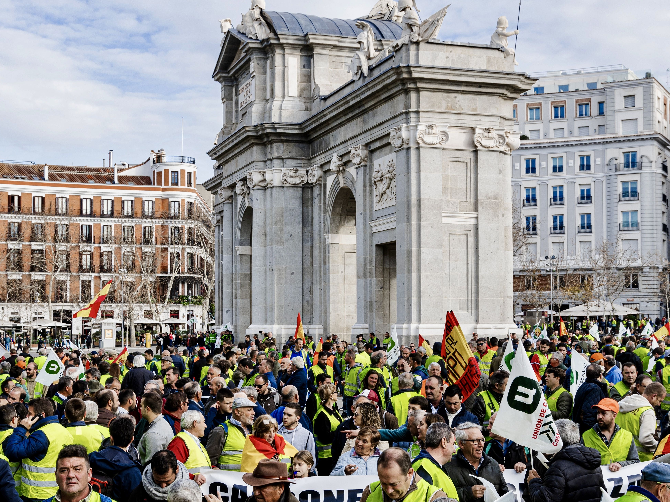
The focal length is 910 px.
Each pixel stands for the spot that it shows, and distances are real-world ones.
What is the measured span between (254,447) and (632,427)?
381 cm

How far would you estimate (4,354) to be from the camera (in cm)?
1860

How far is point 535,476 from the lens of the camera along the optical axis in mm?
6795

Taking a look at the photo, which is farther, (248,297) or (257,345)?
(248,297)

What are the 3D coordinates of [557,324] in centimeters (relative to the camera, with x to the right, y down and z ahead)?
(892, 295, 3661)

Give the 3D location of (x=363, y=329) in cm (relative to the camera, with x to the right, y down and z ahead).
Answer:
(97, 269, 3138)

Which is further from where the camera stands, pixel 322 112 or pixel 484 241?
pixel 322 112

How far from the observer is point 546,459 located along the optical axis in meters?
7.99

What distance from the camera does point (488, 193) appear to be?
28.9 metres

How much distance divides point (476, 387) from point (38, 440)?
623cm

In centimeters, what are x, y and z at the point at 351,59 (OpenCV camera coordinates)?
(66, -787, 3776)

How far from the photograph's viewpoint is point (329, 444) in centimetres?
1080

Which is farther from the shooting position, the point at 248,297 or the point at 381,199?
the point at 248,297

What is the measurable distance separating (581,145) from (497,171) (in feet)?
178

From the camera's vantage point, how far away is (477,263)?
28.7 metres

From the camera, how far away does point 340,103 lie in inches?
1284

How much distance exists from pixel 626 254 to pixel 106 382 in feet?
232

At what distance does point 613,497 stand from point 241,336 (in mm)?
34160

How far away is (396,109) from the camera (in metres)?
29.3

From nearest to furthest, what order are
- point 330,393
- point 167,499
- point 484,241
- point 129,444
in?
point 167,499, point 129,444, point 330,393, point 484,241

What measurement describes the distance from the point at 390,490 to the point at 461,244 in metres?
23.2

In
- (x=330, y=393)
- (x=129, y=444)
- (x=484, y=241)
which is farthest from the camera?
(x=484, y=241)

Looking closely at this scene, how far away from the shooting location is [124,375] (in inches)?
633
